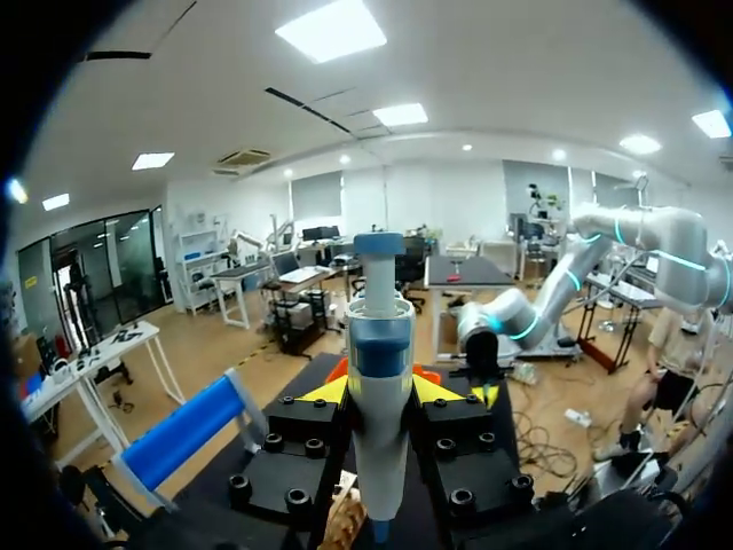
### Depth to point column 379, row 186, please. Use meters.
5.15 meters

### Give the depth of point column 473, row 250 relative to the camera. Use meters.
3.33 meters

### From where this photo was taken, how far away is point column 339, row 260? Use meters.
2.66 meters

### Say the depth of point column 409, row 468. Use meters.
0.42 meters

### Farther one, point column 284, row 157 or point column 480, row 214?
Point column 480, row 214

